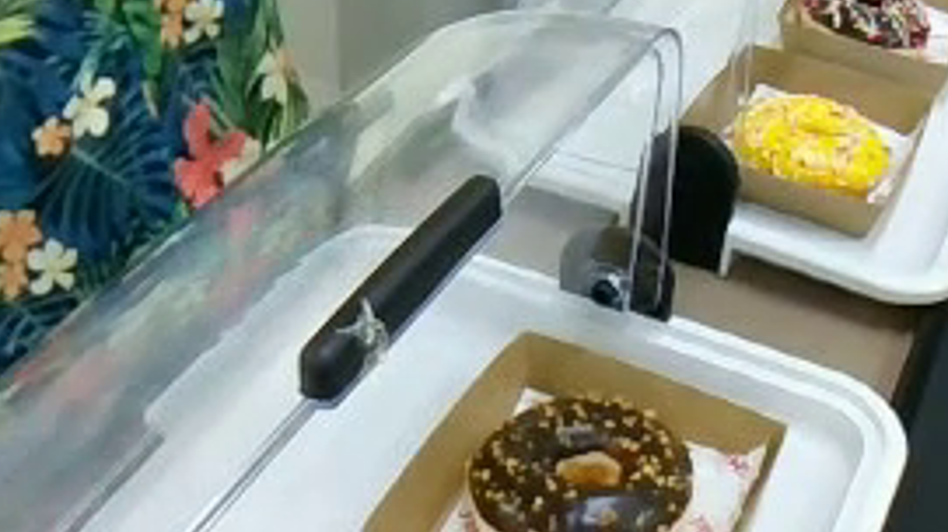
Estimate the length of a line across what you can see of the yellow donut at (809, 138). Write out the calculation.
Real size ≈ 9.1 cm
Edge pixels: (741, 123), (890, 160)
Size in pixels = √((890 − 741)² + (160 − 123)²) = 154 px
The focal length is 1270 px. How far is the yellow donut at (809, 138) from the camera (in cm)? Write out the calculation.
Distance from the camera = focal length × real size / size in pixels = 1270 × 9.1 / 154 = 75.0 cm
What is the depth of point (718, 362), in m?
0.59
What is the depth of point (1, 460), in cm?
31.7
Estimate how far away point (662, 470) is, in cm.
52.6
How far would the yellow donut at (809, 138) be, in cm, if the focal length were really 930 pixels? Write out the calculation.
Distance from the camera = focal length × real size / size in pixels = 930 × 9.1 / 154 = 55.0 cm
